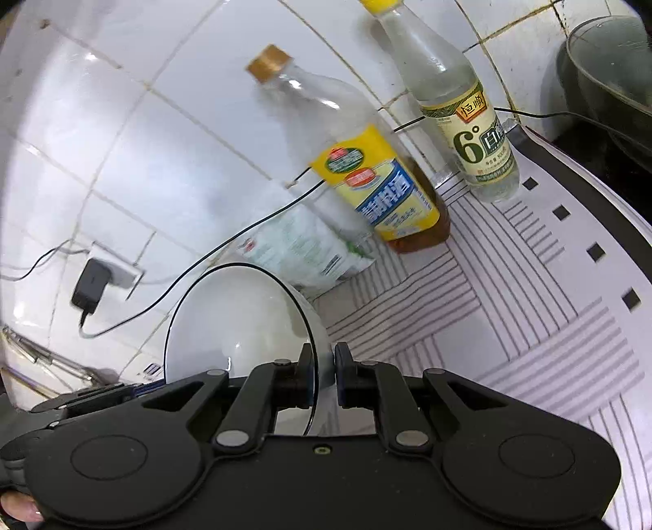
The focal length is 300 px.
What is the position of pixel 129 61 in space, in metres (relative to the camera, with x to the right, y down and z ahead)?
(-0.201, -0.227, 0.200)

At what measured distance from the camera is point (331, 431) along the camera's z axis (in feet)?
0.97

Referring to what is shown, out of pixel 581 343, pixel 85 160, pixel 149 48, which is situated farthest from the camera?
pixel 85 160

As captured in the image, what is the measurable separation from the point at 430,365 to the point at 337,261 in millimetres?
165

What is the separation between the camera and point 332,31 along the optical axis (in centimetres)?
22.4

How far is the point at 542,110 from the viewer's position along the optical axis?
0.29 metres

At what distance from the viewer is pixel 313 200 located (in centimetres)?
36.6

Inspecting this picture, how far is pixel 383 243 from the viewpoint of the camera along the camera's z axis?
1.282ft

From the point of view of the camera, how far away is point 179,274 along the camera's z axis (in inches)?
16.48

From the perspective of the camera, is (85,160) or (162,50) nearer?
(162,50)

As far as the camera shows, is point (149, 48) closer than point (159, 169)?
Yes

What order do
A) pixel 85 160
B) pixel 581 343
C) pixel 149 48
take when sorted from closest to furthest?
pixel 581 343
pixel 149 48
pixel 85 160

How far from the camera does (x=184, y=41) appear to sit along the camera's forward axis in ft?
0.67

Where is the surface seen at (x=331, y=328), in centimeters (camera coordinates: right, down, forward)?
(0.9, 5.9, 38.0)

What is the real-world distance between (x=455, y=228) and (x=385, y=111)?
0.507 ft

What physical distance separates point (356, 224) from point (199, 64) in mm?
278

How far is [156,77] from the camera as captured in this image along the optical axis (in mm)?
223

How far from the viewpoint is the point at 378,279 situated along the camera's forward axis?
0.36 meters

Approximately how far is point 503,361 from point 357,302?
0.19 m

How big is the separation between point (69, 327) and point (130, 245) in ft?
1.02

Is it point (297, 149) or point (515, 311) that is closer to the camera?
point (515, 311)

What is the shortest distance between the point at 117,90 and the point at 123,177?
11.0 cm

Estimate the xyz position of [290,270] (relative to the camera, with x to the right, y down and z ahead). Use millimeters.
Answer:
(-41, -14, 364)
